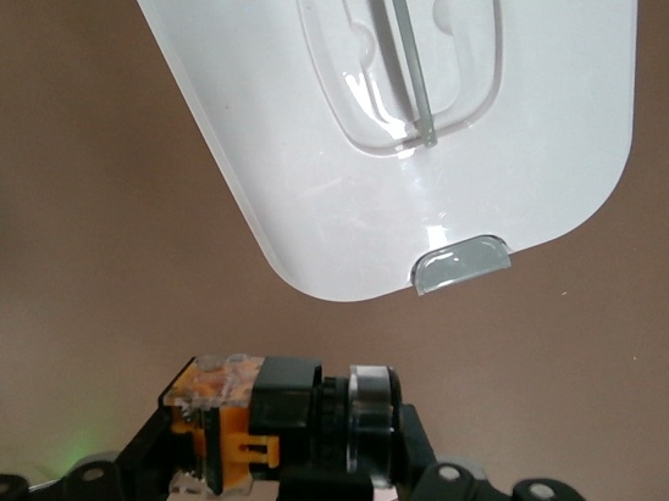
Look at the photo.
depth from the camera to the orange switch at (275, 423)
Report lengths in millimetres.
Seen from the camera, the orange switch at (275, 423) lies at a depth of 125 millimetres.
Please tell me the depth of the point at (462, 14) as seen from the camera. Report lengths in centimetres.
In this image, the depth of the point at (462, 14) is roughly 24.4 centimetres.
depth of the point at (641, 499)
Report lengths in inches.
The point at (641, 499) is at a depth of 31.1 inches.
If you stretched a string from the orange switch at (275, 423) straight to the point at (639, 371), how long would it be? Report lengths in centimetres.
The 3D distance between the orange switch at (275, 423) and the point at (639, 371) comes to 65.9 centimetres.
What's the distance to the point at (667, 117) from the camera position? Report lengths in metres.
The distance between the lens and the point at (667, 117) is 0.449 metres.
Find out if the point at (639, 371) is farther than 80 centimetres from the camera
No.
